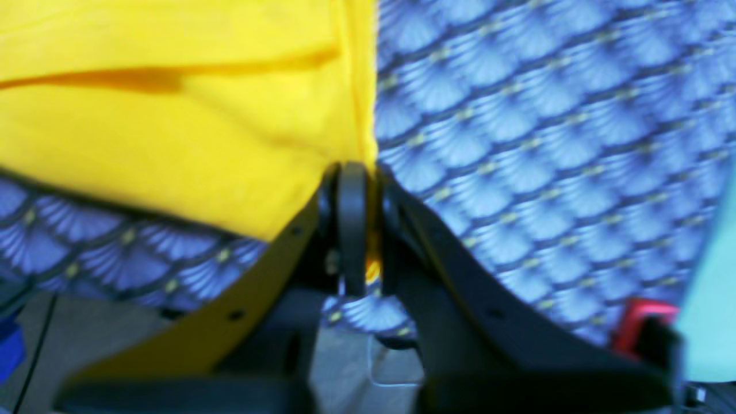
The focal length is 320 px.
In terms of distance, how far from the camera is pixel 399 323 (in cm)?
16.7

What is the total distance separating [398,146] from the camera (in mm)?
147

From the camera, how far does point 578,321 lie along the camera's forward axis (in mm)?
183

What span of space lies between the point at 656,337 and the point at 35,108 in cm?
32.5

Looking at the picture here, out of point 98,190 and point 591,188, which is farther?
point 591,188

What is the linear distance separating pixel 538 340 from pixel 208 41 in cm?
13.8

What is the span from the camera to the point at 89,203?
130 mm

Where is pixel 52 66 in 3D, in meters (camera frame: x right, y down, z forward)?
(-0.115, -0.051, 0.113)

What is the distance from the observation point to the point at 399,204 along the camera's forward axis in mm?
93

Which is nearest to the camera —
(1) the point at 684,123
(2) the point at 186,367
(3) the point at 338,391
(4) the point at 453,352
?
(2) the point at 186,367

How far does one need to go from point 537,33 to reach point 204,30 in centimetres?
14.2

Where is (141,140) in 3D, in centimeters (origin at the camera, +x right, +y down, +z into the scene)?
(-8.8, -2.6, 12.2)

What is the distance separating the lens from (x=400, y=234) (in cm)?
8.9

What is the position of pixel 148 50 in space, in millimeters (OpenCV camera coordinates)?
(-81, -57, 115)

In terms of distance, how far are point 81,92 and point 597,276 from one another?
258mm

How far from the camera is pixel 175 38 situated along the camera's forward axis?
0.12 metres

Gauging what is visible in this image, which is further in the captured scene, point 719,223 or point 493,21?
point 719,223

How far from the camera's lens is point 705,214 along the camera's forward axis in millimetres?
179

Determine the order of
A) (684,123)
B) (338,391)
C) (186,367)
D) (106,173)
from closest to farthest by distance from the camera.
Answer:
(186,367), (106,173), (684,123), (338,391)

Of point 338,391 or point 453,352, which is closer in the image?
point 453,352

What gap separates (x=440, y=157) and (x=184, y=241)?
0.12 m

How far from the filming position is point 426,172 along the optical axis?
152 millimetres

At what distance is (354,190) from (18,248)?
0.15 m
